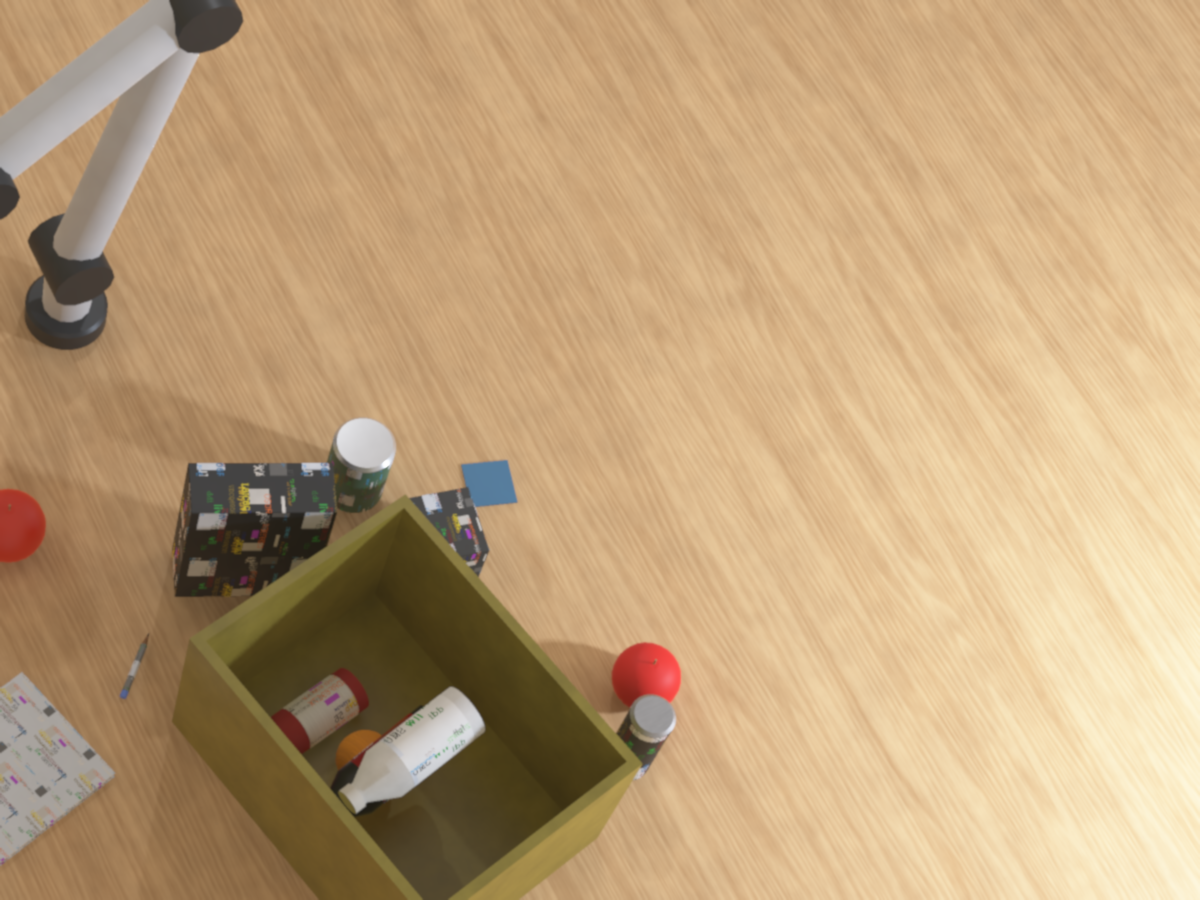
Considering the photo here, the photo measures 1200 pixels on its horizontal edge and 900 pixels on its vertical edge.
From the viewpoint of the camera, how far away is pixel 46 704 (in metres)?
2.961

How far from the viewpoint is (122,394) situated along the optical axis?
3.186 m

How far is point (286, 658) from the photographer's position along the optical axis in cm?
306.2

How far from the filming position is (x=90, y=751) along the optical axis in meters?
2.946

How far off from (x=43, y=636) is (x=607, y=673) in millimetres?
654

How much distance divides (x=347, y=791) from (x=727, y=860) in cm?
48.8

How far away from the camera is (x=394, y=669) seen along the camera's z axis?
10.123 ft

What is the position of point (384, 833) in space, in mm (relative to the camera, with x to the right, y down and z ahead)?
(-241, 429, 2984)

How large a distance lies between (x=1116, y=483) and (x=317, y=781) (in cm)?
121.6

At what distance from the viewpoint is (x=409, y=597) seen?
10.032 feet

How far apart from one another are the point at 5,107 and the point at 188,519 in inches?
28.55

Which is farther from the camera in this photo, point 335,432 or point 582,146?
point 582,146

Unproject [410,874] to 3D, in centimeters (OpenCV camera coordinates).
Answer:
(-21.1, 47.3, 296.7)

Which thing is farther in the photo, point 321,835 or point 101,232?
point 101,232

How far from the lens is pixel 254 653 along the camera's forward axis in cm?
297.2

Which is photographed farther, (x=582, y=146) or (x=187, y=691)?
(x=582, y=146)

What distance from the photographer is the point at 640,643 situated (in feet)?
10.203

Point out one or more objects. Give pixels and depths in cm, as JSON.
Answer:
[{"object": "can", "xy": [647, 728], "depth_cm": 297.4}]
